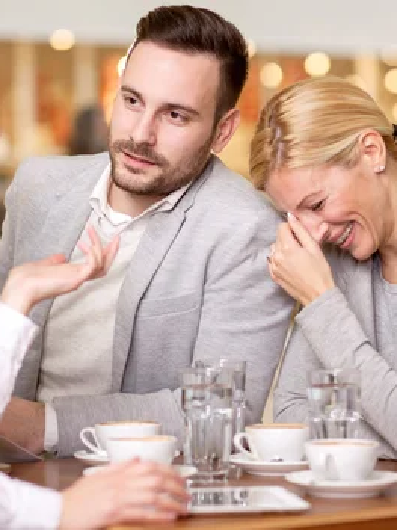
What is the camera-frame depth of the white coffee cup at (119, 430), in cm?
282.4
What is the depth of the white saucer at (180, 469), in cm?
273.8
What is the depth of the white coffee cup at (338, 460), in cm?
264.2
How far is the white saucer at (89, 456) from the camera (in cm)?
284.5
